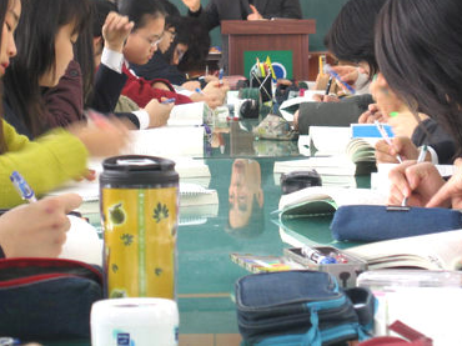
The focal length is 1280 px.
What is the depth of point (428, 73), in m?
2.267
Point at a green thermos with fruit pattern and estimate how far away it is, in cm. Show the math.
Pixel: (140, 226)
Endpoints: (137, 156), (141, 295)
Span in the image = sqrt((141 - 137)^2 + (295 - 156)^2) = 139 px
Real span ≈ 17.1 cm
Depth = focal length * real span / span in the image = 1280 * 17.1 / 139 = 157.5 cm
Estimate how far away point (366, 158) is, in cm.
282.0
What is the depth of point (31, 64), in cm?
298.0
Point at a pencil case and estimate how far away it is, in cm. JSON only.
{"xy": [391, 222], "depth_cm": 206.3}
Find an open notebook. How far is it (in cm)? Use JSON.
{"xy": [416, 251], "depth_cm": 185.4}
